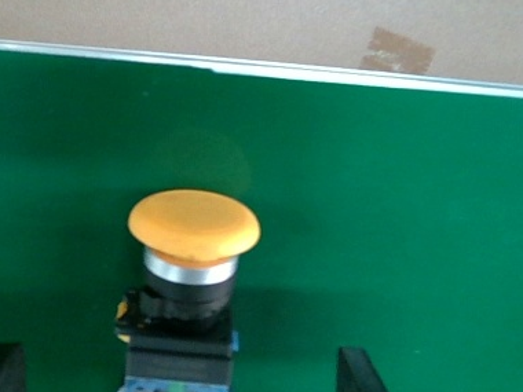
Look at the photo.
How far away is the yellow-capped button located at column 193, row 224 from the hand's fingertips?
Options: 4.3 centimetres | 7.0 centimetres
4.3 centimetres
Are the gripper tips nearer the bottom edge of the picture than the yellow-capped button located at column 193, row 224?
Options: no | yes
yes
